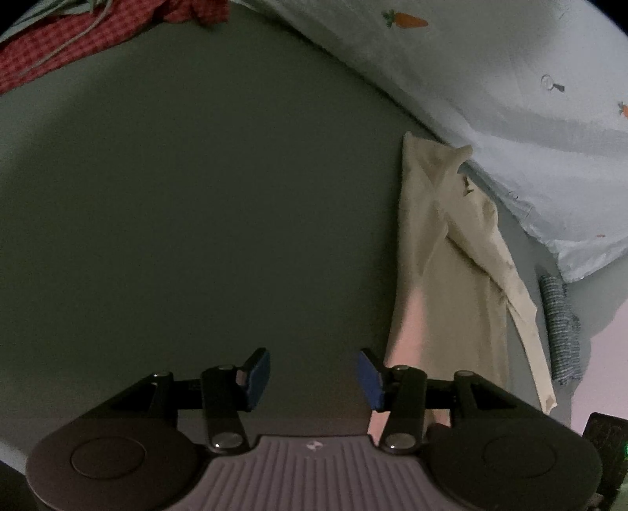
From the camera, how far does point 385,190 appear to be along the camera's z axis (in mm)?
373

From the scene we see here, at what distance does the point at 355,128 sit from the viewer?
1.291 feet

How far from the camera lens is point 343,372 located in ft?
0.830

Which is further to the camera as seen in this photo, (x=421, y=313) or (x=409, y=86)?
(x=409, y=86)

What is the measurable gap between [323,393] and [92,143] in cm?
30.8

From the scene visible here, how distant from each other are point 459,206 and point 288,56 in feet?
1.269

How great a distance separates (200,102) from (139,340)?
258 millimetres

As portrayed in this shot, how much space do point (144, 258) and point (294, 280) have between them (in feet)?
0.418

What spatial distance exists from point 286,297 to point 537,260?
0.762 m

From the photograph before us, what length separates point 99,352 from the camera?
15.7cm

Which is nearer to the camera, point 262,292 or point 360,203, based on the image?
point 262,292

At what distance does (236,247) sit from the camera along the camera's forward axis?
237mm

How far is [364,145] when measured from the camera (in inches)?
15.35

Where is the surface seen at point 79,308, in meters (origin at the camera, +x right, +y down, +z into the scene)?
(-0.165, 0.018, 0.157)

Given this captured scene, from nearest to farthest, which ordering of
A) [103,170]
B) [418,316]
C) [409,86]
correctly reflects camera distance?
[103,170] < [418,316] < [409,86]

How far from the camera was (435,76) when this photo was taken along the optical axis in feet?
1.245

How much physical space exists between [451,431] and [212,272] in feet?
0.661

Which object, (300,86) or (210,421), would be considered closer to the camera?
(210,421)

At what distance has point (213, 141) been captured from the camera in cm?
25.9

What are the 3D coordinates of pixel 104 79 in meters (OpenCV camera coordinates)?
(-0.238, -0.228, 0.207)

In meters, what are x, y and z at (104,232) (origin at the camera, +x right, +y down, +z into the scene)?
(-0.161, -0.038, 0.181)

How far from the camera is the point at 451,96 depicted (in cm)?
40.2

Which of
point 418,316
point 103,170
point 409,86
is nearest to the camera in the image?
point 103,170
